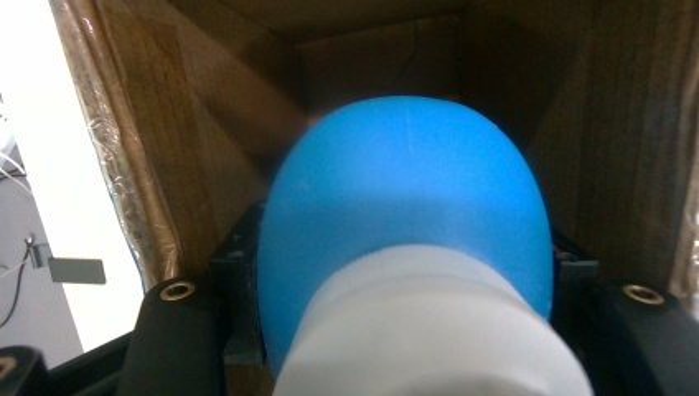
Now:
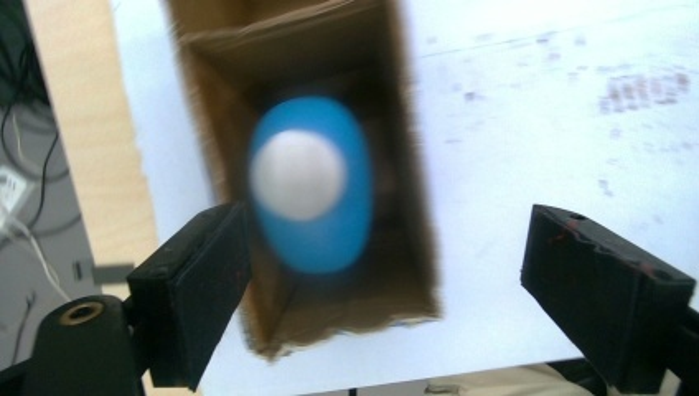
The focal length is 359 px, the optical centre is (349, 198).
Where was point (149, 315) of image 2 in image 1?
on the gripper
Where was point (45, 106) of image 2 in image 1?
hidden
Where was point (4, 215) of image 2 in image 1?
out of view
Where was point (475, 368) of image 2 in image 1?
out of view
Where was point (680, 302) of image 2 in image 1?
on the gripper
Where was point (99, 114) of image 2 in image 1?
[45, 60]
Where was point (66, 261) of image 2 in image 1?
hidden
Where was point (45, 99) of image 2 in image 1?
hidden
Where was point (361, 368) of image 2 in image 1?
out of view
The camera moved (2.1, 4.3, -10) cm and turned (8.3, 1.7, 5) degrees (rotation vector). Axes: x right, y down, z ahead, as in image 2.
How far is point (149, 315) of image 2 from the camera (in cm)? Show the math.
Same point in image 1: it moves with the camera, so can't triangulate
Depth ≈ 6.6 cm
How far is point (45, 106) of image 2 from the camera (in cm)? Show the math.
Same point in image 1: hidden, so can't triangulate
Depth ≈ 106.2 cm
